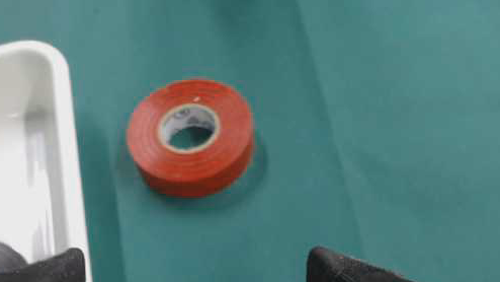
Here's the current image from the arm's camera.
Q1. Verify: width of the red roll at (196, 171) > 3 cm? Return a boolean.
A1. true

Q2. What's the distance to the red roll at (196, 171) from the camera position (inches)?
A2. 14.2 in

